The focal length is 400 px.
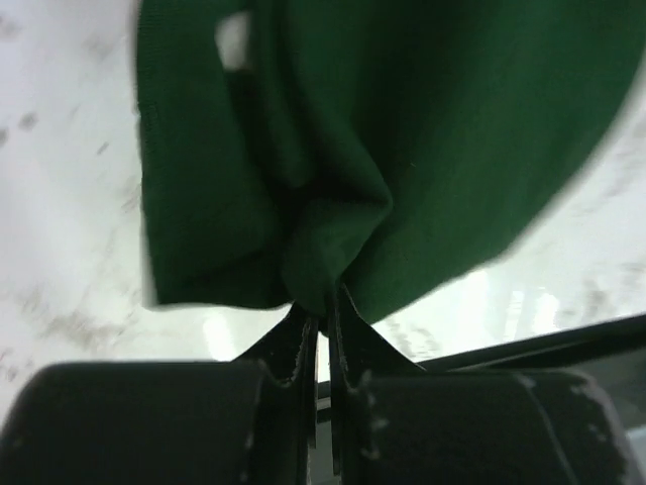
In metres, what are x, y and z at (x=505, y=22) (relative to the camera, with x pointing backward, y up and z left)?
(-0.162, 0.091, -0.073)

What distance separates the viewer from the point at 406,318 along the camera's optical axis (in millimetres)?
253

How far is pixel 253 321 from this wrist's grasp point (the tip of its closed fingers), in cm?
9.4

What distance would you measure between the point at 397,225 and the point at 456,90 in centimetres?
6.3

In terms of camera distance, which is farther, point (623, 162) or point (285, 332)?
point (623, 162)

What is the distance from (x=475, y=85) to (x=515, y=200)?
0.07 metres

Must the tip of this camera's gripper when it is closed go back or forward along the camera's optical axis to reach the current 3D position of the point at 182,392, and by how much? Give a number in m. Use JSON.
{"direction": "back", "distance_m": 0.117}

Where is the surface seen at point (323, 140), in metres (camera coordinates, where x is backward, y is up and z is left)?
(-0.169, 0.044, 0.002)

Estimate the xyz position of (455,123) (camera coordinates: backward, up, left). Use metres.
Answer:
(-0.173, 0.053, -0.056)

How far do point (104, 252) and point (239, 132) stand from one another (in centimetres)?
9.0

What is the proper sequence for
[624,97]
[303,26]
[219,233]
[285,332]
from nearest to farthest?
1. [285,332]
2. [303,26]
3. [219,233]
4. [624,97]

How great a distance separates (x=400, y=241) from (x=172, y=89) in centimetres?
11.8

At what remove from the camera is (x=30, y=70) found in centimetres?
14.9

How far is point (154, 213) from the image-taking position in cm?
17.6

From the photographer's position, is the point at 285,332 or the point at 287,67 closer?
the point at 285,332

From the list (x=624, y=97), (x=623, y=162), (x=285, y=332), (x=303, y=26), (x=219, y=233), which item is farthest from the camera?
(x=623, y=162)

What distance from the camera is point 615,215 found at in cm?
24.8

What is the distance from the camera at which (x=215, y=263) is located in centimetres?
18.3

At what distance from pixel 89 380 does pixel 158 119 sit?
0.15 m

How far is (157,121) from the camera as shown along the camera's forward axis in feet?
0.53

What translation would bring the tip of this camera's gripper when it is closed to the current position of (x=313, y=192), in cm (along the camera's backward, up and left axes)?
(-2.9, 4.2, 0.5)

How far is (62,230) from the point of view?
18.1 centimetres

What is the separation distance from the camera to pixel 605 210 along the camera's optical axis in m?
0.24

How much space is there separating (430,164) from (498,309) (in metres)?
0.14

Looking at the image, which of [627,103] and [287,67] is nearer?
[287,67]

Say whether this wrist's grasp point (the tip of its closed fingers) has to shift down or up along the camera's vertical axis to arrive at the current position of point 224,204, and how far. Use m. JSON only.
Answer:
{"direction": "up", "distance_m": 0.036}

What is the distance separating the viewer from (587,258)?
0.26 m
